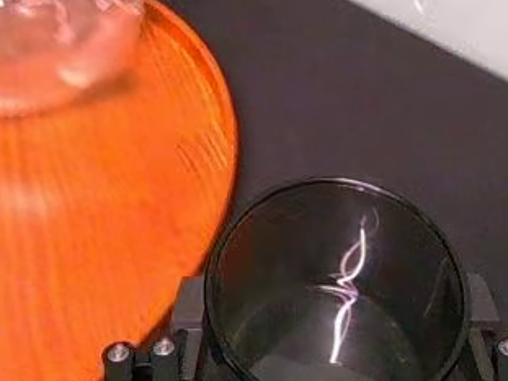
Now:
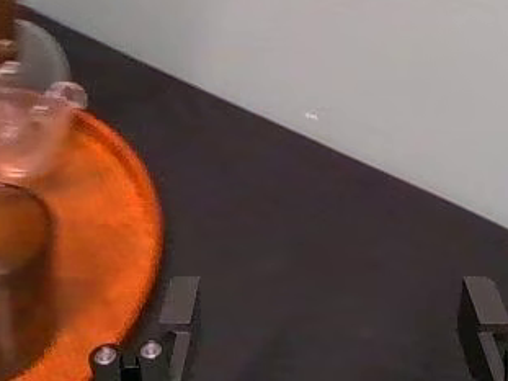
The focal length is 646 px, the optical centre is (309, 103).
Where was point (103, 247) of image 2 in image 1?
[175, 165]
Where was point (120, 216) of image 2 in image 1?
[194, 128]
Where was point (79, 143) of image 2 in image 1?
[152, 39]
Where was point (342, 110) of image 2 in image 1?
[455, 3]
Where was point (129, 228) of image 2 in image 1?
[203, 143]
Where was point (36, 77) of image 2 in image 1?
out of view
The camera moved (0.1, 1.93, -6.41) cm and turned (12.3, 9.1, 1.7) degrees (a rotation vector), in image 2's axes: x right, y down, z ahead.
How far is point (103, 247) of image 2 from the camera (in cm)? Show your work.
Match in image 1: (175, 165)
Lens distortion: small
Without the rotation = (175, 165) rotated by (-12.3, -9.1, -1.7) degrees = (58, 323)
Parallax in y = 323 − 247 = 76 px
Pixels from centre = 323 − 103 = 220 px
Depth = (focal length × move down − pixels from centre × move ahead) / parallax = (646 × 1.93 − 220 × (-6.41)) / 76 = (1246.78 − (-1410.2)) / 76 = 2656.98 / 76 = 35.0 cm
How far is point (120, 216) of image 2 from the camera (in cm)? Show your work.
Match in image 1: (194, 128)
Lens distortion: small
Without the rotation = (194, 128) rotated by (-12.3, -9.1, -1.7) degrees = (81, 280)
Parallax in y = 280 − 216 = 64 px
Pixels from centre = 280 − 103 = 177 px
Depth = (focal length × move down − pixels from centre × move ahead) / parallax = (646 × 1.93 − 177 × (-6.41)) / 64 = (1246.78 − (-1134.57)) / 64 = 2381.35 / 64 = 37.2 cm
